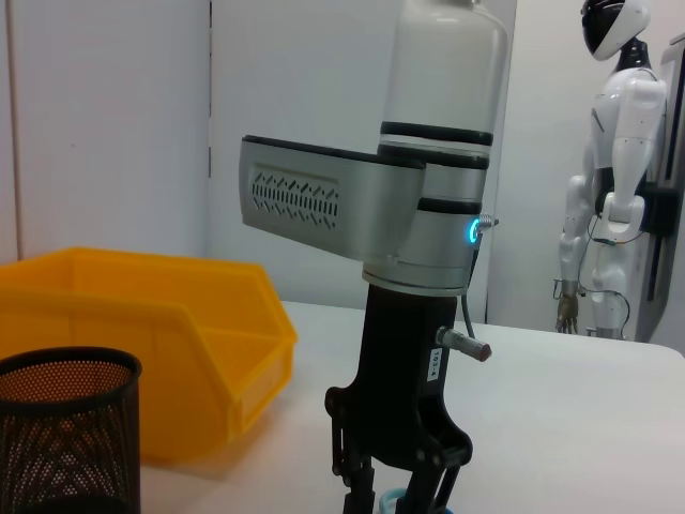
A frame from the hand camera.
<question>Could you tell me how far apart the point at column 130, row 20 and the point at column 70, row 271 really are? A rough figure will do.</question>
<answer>28 cm</answer>
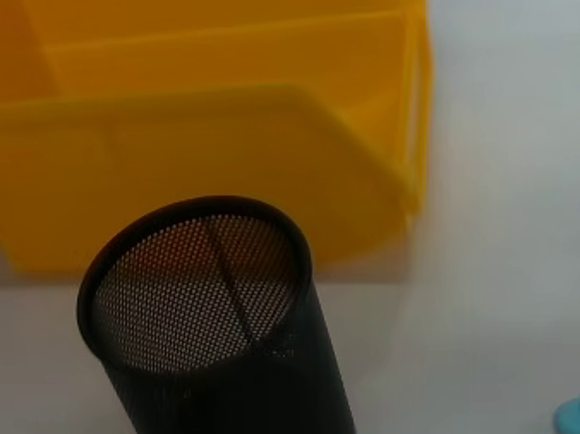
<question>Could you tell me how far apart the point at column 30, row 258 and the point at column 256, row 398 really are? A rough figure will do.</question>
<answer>21 cm</answer>
